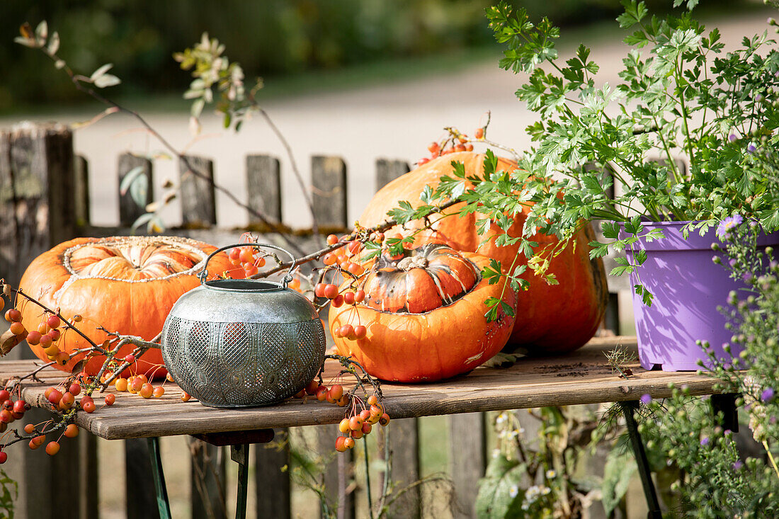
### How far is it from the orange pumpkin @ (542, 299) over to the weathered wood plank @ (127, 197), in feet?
~3.1 ft

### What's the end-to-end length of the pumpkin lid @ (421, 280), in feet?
0.4 ft or so.

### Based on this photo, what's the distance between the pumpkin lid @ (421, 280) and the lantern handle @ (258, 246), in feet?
About 0.6 ft, straight-line.

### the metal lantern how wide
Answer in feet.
About 0.6 ft.

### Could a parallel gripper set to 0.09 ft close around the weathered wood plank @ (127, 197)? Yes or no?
No.

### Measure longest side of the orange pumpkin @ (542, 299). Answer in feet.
I'd put the orange pumpkin @ (542, 299) at 1.1 ft.

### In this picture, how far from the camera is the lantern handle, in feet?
4.3 ft, roughly.

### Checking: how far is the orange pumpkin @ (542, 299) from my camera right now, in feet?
About 4.8 ft.

